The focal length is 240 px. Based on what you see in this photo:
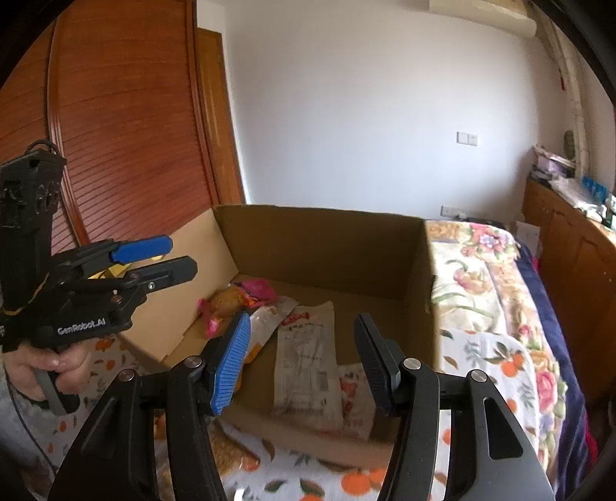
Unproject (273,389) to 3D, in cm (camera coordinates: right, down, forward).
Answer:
(-2.8, 13.8, 21.5)

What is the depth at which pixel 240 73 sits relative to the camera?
5.081 ft

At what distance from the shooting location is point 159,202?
0.815 m

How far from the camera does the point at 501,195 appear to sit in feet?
4.383

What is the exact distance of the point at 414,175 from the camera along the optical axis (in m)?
1.587

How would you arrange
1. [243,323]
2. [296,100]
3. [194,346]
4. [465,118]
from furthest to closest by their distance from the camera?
[296,100]
[465,118]
[194,346]
[243,323]

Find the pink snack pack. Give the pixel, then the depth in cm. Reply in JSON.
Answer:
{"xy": [235, 299], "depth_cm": 29.6}

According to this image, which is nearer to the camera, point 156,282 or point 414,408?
point 414,408

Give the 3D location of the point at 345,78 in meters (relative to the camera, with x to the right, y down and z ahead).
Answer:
(0.319, -1.294, 1.361)

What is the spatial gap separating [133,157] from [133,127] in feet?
0.389

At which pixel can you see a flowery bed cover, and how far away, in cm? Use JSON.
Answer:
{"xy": [489, 270], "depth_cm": 68.7}

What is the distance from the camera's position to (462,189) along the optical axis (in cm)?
147.0

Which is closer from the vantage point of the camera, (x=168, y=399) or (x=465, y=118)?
(x=168, y=399)

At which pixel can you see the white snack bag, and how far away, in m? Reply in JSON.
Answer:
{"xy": [308, 362], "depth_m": 0.229}

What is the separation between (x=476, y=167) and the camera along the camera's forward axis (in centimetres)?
133.5

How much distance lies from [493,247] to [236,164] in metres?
2.022

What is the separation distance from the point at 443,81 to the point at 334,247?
68.66 inches

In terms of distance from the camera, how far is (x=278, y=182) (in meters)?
2.035

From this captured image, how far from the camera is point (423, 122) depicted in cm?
134.1

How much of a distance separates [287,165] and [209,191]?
1.009 m
